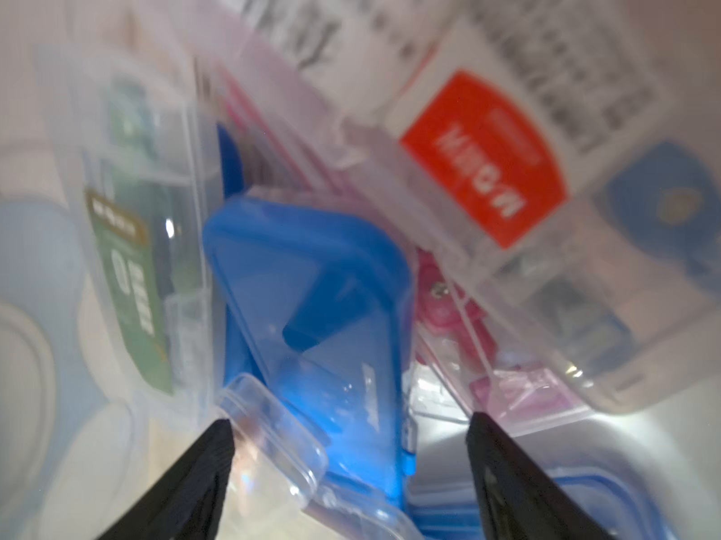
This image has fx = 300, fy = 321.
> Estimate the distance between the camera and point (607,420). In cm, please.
11.3 cm
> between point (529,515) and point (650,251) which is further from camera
point (650,251)
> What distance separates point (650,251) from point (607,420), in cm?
5.8 cm
